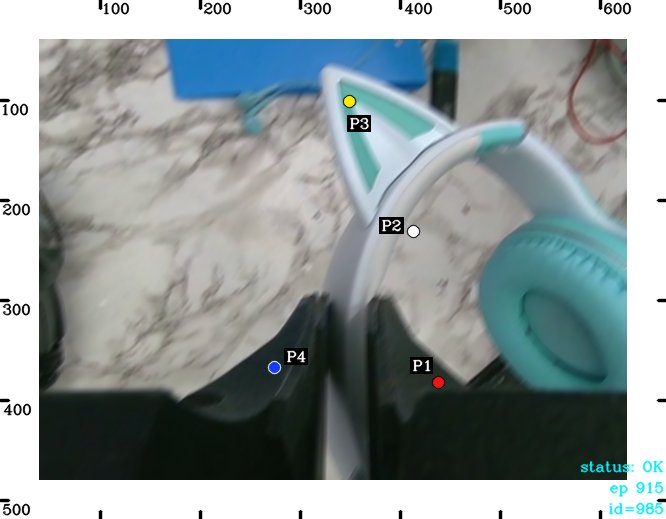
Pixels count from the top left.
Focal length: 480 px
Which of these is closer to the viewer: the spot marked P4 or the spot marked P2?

The spot marked P4.

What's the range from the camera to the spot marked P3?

~15.0 centimeters.

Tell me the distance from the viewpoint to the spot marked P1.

~8.1 centimeters.

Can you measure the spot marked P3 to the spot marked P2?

~30.8 centimeters.

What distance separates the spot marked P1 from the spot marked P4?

~3.1 centimeters.

